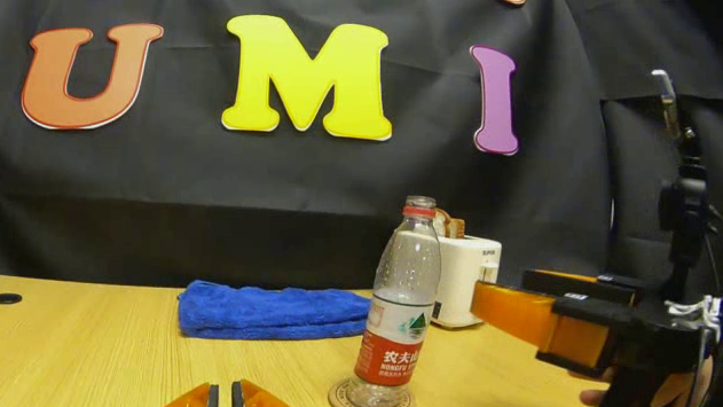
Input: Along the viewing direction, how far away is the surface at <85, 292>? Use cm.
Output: Approximately 45.9 cm
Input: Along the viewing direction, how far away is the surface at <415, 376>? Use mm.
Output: Approximately 380 mm
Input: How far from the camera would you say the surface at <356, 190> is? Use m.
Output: Approximately 0.713 m
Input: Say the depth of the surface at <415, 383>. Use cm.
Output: Approximately 36.3 cm
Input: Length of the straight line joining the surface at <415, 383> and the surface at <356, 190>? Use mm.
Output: Approximately 435 mm
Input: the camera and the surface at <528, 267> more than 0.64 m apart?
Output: Yep
